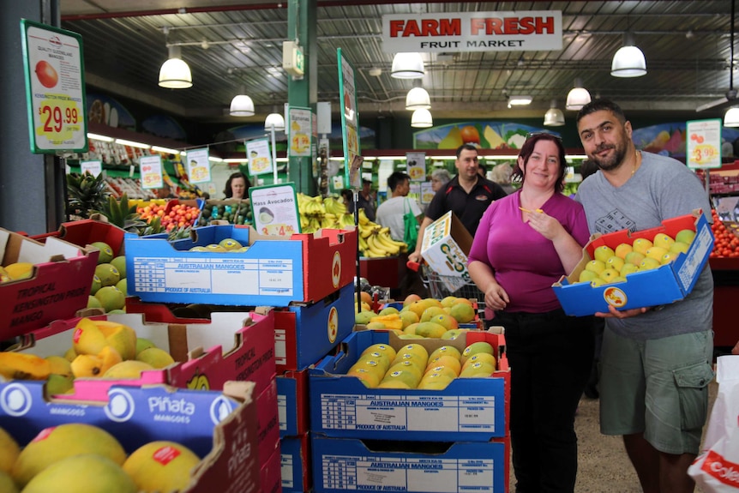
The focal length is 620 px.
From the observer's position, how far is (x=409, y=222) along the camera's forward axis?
7.68 m

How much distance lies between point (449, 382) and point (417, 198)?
1298 cm

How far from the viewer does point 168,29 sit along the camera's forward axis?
10.7m

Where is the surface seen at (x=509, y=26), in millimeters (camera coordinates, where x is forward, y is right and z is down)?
(7238, 1638, -2574)

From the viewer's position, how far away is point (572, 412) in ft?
8.38

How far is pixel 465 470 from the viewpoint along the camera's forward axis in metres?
1.70

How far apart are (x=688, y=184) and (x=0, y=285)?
225 centimetres

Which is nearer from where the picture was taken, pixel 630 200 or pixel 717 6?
pixel 630 200

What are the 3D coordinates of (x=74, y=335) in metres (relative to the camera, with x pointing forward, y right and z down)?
(1.43, -0.68, 0.21)

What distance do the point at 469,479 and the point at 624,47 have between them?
7.80 m

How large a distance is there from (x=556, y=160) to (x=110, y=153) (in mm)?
11864

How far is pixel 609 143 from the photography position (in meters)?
2.46

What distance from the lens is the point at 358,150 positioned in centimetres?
321

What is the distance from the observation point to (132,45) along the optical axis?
1205 centimetres

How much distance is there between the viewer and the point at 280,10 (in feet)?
32.3

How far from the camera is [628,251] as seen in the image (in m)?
2.32

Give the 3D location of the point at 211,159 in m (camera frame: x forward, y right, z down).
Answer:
(18.14, -4.63, -2.54)

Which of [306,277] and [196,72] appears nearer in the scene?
[306,277]

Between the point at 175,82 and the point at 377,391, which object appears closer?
the point at 377,391

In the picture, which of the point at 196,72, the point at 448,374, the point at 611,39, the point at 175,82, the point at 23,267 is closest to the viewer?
the point at 23,267

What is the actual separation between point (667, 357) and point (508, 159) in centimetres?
1494

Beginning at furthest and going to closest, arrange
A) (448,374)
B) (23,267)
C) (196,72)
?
1. (196,72)
2. (448,374)
3. (23,267)

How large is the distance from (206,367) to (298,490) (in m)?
0.82
